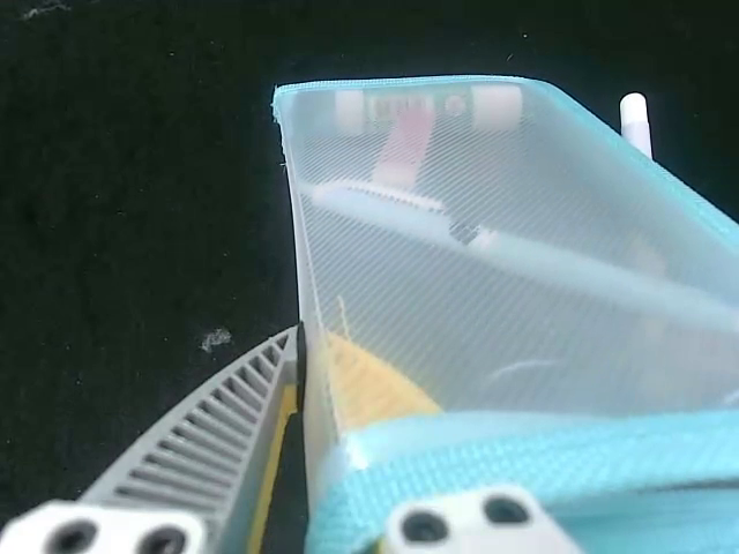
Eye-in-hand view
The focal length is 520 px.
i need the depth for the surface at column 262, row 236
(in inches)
Approximately 9.2 inches.
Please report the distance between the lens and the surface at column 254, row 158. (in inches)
Estimated at 9.3 inches.
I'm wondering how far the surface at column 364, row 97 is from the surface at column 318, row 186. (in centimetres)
The distance is about 4.7 centimetres.
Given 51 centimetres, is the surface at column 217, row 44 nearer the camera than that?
yes
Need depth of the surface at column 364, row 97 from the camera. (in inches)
The depth is 9.1 inches.
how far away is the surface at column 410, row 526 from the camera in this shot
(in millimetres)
The camera is 70 millimetres from the surface at column 410, row 526.
